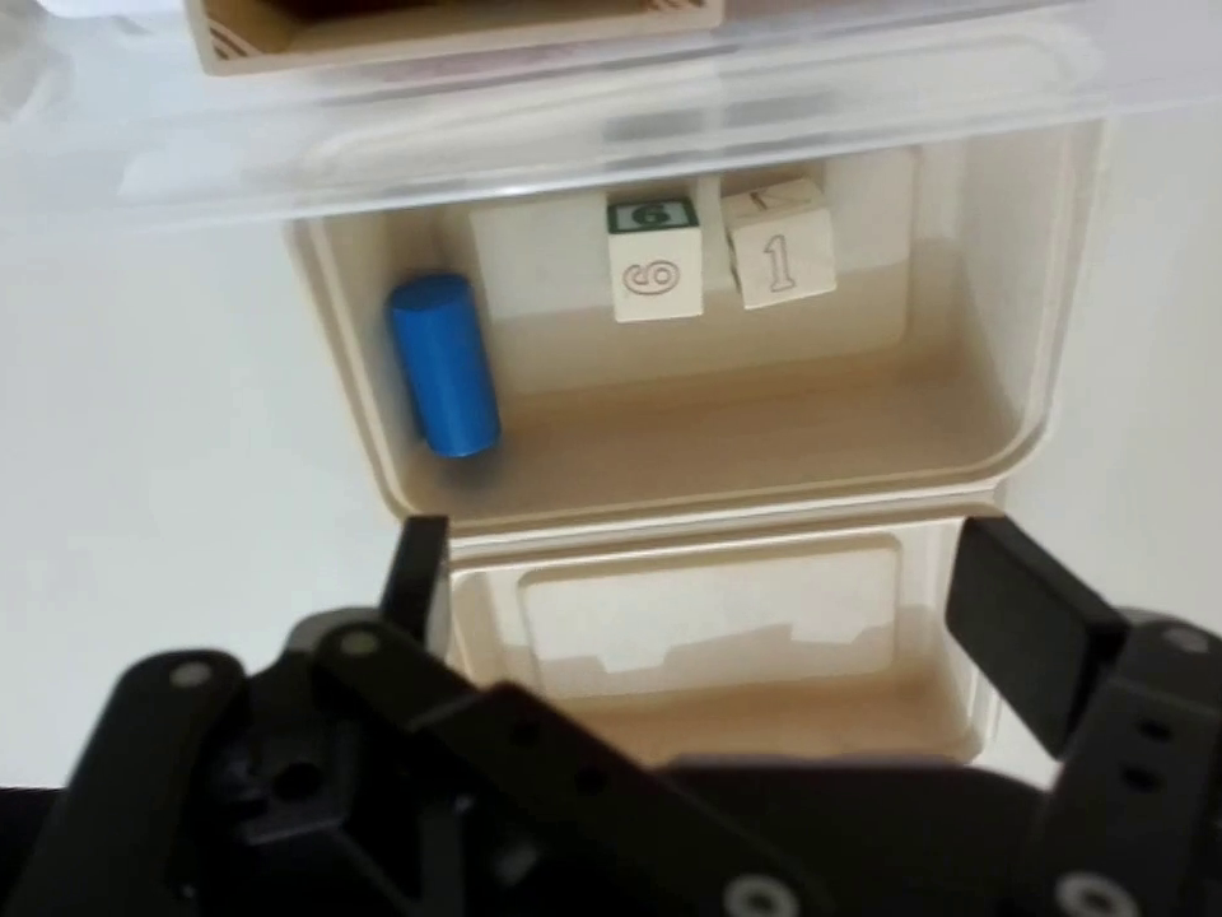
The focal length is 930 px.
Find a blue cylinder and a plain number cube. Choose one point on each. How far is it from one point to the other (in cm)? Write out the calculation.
Blue cylinder: pixel (447, 366), depth ≈ 33.9 cm
Plain number cube: pixel (782, 265), depth ≈ 33.5 cm
Gap in the image plane ≈ 12.6 cm
Depth gap = 33.9 − 33.5 = 0.4 cm
Distance = √(gap in the image plane² + depth gap²) = √(12.6² + 0.4²) = 12.6 cm
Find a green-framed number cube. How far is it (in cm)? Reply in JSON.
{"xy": [654, 278], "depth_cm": 33.3}
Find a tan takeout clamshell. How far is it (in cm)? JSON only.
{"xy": [782, 440], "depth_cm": 36.3}
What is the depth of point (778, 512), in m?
0.357
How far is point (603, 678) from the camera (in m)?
0.459
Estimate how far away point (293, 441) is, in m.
0.387
